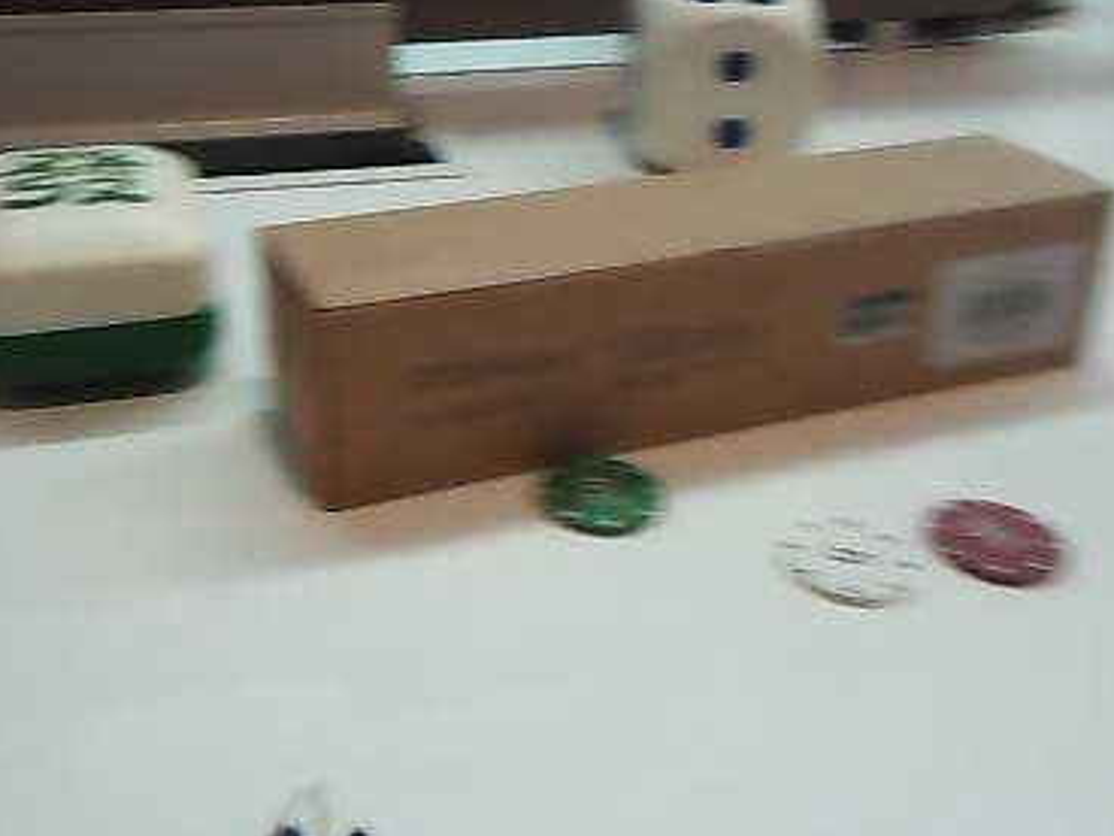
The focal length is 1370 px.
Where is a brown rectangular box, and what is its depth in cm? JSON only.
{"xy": [467, 340], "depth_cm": 40.0}
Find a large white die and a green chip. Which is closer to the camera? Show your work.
Large white die: at (731, 46), depth: about 62.1 cm
Green chip: at (600, 498), depth: about 41.5 cm
Compare the depths: 41.5 < 62.1
Answer: green chip
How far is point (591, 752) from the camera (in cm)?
32.6
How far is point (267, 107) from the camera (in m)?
0.71
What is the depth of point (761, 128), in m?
0.64
